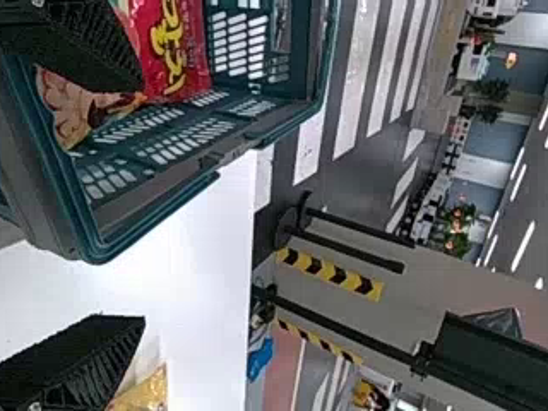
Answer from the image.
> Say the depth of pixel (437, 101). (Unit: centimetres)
Around 677.3 cm.
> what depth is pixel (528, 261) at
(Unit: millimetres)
Around 6919 mm.
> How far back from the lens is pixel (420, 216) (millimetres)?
Around 9317 mm.
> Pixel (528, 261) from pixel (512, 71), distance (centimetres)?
Around 783.1 cm.
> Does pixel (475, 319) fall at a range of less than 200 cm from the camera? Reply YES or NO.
YES.
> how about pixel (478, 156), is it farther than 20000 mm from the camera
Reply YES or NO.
NO.
